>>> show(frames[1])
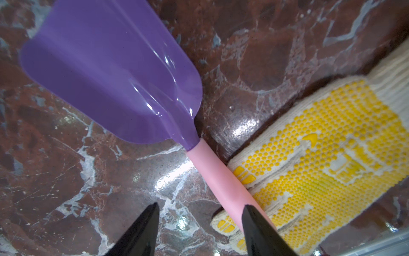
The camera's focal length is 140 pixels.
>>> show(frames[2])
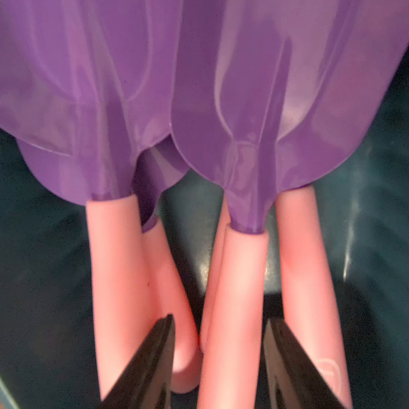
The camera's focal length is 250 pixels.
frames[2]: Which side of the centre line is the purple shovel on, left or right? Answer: right
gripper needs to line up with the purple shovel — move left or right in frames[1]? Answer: left
